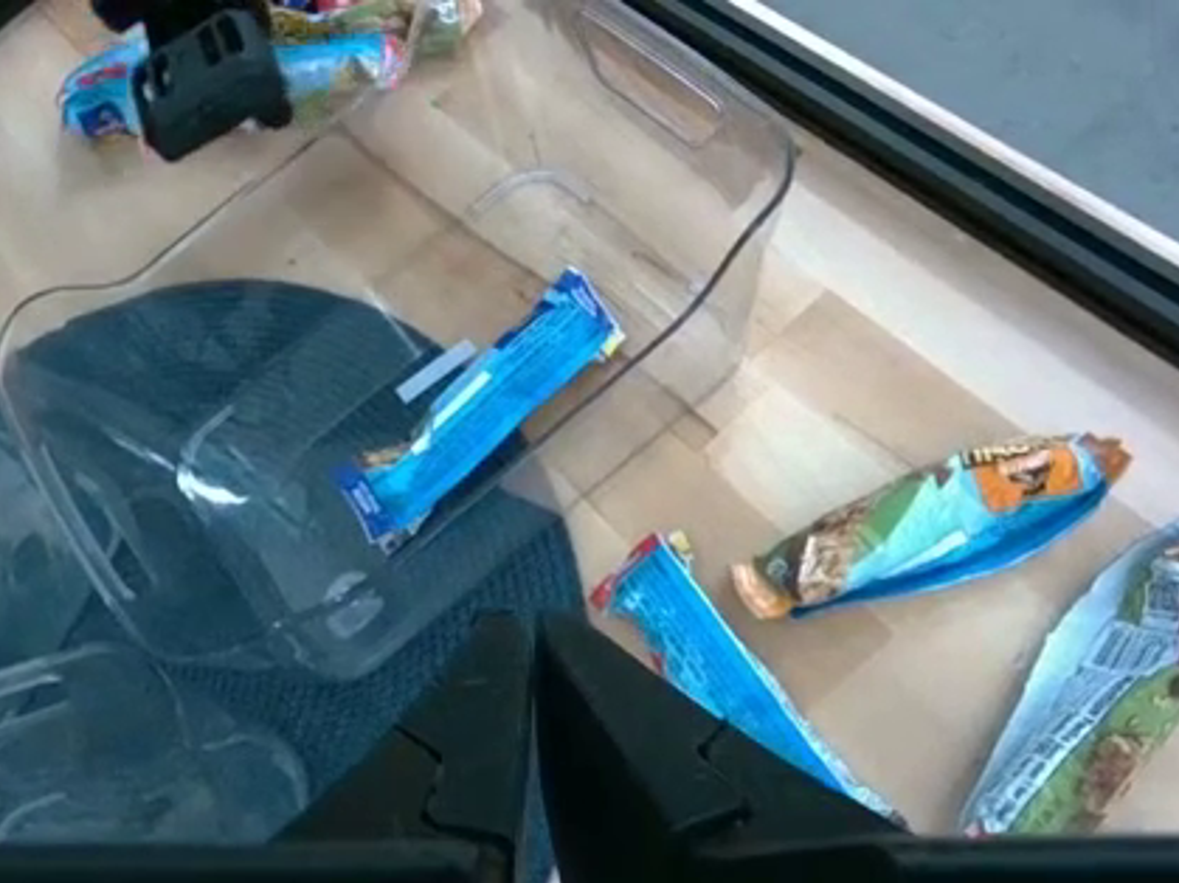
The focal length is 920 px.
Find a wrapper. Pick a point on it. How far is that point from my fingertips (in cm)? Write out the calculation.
Where the fingertips would meet: pixel (548, 660), depth ≈ 10.9 cm
Wrapper: pixel (974, 510), depth ≈ 30.6 cm
Forward = object depth - fingertip depth = 30.6 - 10.9 = 19.7 cm
Right of the fingertips ≈ 16.3 cm
Down from the fingertips ≈ -1.6 cm
Total distance = √(forward² + right² + down²) = √(19.7² + 16.3² + (-1.6)²) = 25.6 cm
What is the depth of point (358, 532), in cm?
38.2
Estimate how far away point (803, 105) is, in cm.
39.1
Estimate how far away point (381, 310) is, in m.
0.422
